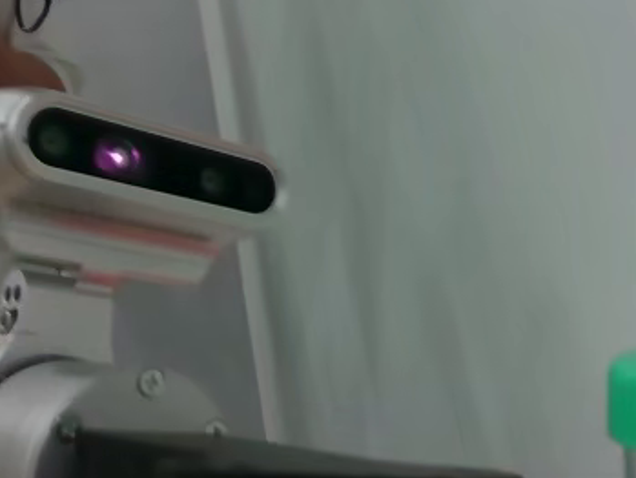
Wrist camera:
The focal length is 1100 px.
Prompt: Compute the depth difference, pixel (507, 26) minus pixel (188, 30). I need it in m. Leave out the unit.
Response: -0.93

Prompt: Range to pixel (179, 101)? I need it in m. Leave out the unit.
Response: 1.86

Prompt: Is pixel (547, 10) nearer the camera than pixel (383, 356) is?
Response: Yes

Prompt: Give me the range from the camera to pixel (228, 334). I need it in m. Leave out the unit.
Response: 1.93

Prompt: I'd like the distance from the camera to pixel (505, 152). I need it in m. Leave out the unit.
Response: 0.95

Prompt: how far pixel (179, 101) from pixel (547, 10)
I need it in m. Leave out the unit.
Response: 1.08

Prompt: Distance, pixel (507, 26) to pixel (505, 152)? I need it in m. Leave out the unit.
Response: 0.11

